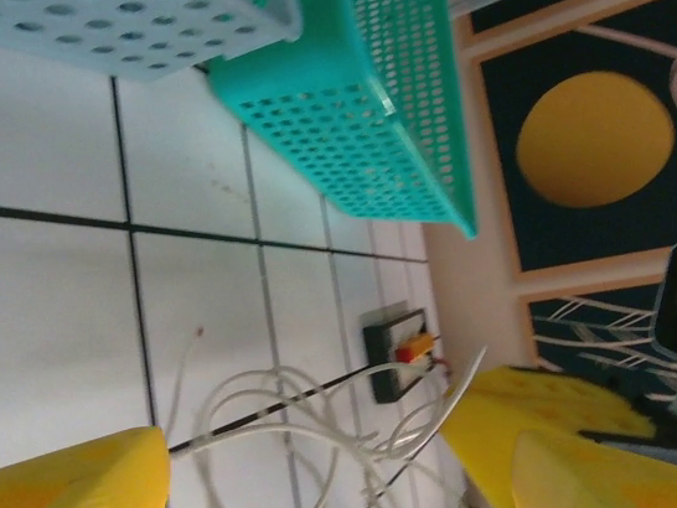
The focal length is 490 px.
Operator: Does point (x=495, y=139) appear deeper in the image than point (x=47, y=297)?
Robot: yes
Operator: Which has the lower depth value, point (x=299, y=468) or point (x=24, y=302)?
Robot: point (x=24, y=302)
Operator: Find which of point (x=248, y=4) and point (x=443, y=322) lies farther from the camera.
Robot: point (x=443, y=322)
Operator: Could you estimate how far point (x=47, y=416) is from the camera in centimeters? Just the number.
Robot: 16.4
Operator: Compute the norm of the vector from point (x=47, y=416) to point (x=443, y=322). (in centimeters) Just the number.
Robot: 60.5
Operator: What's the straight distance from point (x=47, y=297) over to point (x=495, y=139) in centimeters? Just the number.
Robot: 64.7
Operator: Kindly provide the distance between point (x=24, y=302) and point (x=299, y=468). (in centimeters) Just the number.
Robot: 19.2
